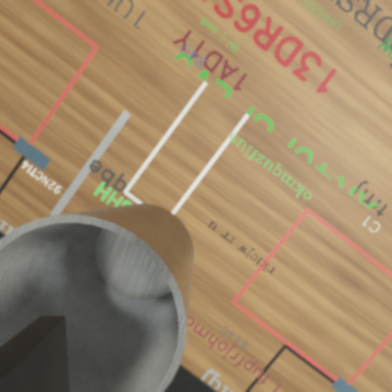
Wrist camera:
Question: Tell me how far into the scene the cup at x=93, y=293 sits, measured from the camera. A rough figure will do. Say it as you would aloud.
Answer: two hundred ninety-three millimetres

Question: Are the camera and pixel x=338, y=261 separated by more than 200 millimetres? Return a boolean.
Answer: true

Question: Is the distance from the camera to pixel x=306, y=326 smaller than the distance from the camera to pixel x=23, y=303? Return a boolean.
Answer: false

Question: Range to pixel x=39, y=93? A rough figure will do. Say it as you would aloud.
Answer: three hundred three millimetres

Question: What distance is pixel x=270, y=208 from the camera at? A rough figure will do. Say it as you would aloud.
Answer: two hundred ninety-four millimetres

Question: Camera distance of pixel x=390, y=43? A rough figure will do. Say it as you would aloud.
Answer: two hundred seventy-two millimetres

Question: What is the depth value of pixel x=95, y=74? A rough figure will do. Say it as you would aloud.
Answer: two hundred ninety-seven millimetres

